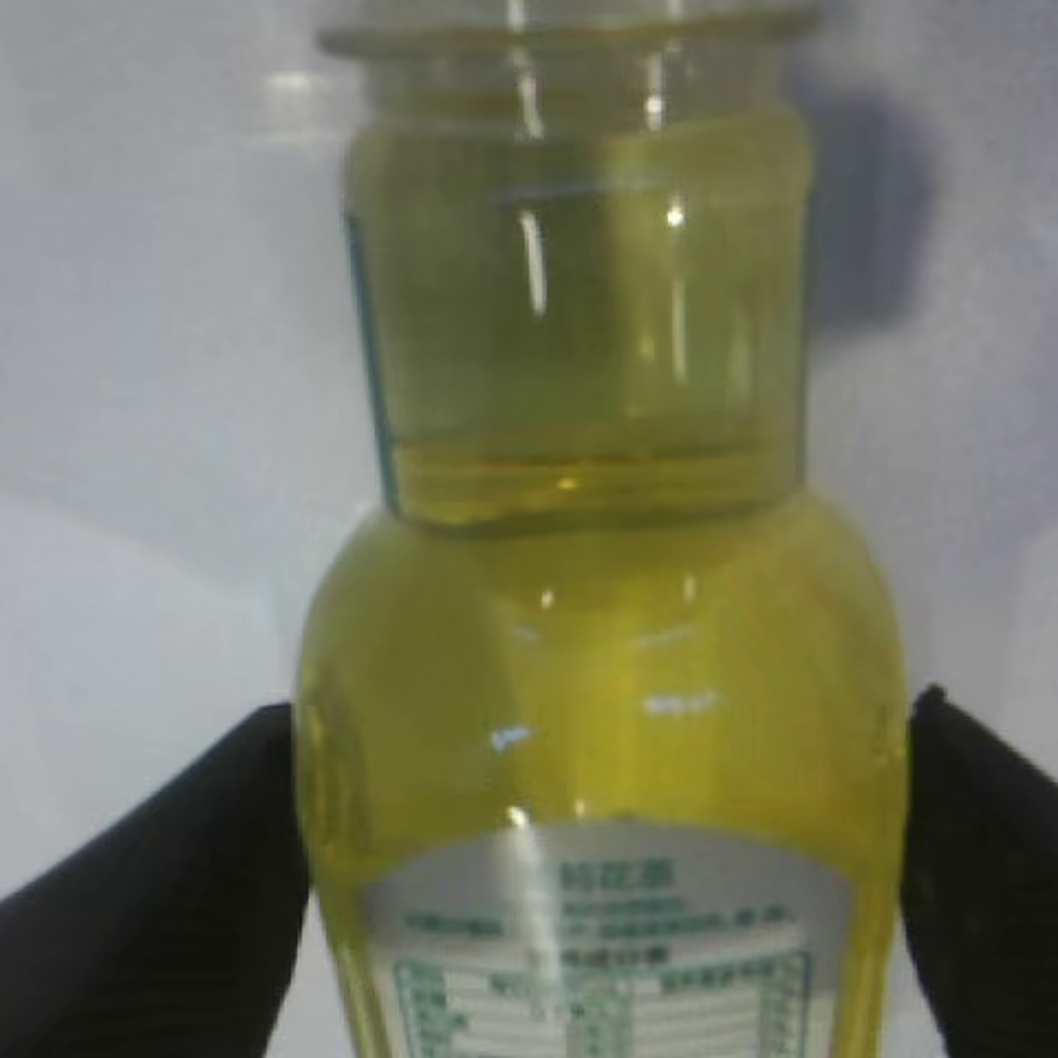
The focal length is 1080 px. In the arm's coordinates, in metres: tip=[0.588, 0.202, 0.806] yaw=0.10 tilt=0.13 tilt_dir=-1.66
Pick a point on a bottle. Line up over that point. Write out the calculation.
Bottle: at (556, 858)
Going straight down, the gripper lands at: (606, 778)
Offset right in the picture: about -0.004 m
Offset up in the picture: about 0.017 m, after correcting for the viewing angle (in raw pixels, the point is below the landing spot)
Picture right, in the arm's axes = (cos(yaw), sin(yaw)) = (cos(0.10), sin(0.10)) = (0.995, 0.100)
Picture up, in the arm's axes = (-sin(yaw), cos(yaw)) = (-0.100, 0.995)
Move = offset right * picture right + offset up * picture up = -0.004 * (0.995, 0.100) + 0.017 * (-0.100, 0.995) = (-0.006, 0.017) m
New position = tip + move = (0.588, 0.202) + (-0.006, 0.017) = (0.582, 0.219) m
Length of the move = sqrt((-0.006)^2 + 0.017^2) = 0.018 m
Lined up before the move (within 0.02 m)? 0.018 < 0.02, so yes
